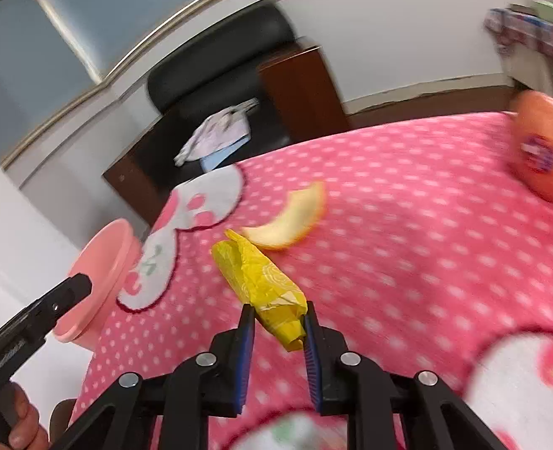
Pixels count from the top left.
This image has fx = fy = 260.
Question: Which is nearer to the camera, would you say: the surface at 222,60 or the surface at 132,216? Answer in a sentence.
Answer: From the camera's viewpoint, the closer of the surface at 222,60 and the surface at 132,216 is the surface at 222,60.

Question: How far is the surface at 222,60 from the surface at 464,265? Answer in a sentence.
Answer: The vector from the surface at 222,60 to the surface at 464,265 has a length of 126.5 cm.

Question: Check which of the surface at 160,53 and the surface at 464,265 is farther from the camera. Answer in a sentence.
Answer: Comparing how far the surface at 160,53 and the surface at 464,265 are from the camera, the farther is the surface at 160,53.

Question: is the surface at 157,149 closer than 40 cm to the camera
Answer: no

Question: I need the actual distance from the surface at 157,149 to the surface at 358,264, not the on-screen one. Answer in a sentence.
Answer: A string stretched from the surface at 157,149 to the surface at 358,264 would measure 101.6 cm.

